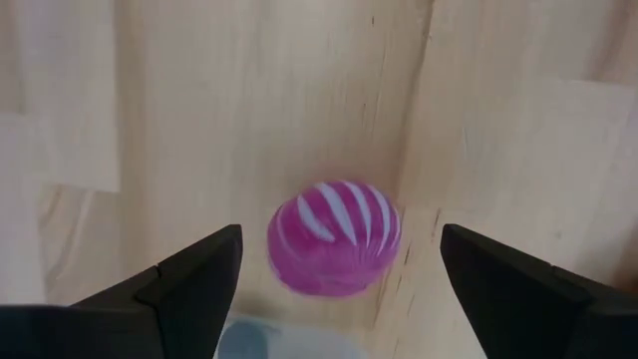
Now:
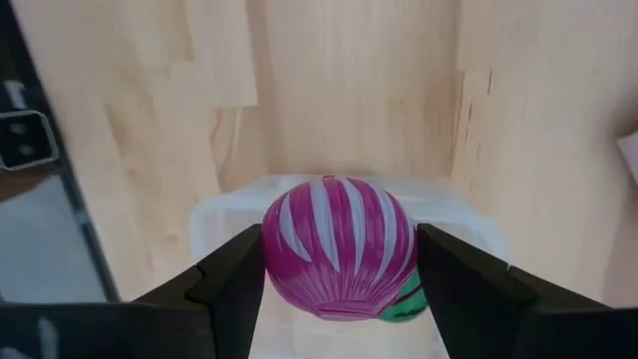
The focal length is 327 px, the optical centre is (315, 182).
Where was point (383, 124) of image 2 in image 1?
hidden
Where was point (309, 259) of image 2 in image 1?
moved
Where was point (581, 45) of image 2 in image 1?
[544, 201]
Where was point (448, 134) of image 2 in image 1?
hidden
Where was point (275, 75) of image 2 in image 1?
[149, 158]
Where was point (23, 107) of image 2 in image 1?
out of view
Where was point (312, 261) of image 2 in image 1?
moved
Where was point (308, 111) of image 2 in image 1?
[191, 215]
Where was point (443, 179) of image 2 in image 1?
[362, 330]
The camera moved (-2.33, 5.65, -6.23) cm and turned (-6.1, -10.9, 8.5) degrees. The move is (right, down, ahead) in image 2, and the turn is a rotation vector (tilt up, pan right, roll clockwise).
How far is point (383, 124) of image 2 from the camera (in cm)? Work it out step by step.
Same point in image 1: hidden, so can't triangulate
Estimated depth: about 22.9 cm
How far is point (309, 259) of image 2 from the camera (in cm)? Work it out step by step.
Same point in image 1: it moved, so can't triangulate
Estimated depth: about 8.9 cm
